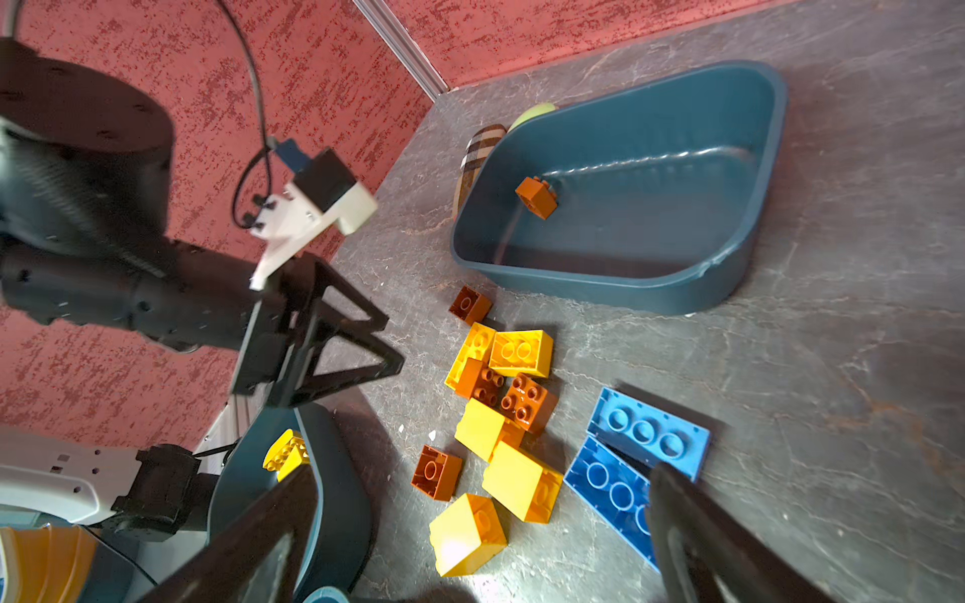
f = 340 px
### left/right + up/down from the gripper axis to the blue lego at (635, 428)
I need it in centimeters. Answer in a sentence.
It's 10.1 cm right and 7.9 cm down in the gripper's frame.

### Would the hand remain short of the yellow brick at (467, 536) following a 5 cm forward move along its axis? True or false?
true

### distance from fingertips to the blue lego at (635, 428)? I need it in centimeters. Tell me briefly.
15.7 cm away.

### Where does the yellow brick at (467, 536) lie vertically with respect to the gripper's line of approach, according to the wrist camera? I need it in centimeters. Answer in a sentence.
Move 15.1 cm down.

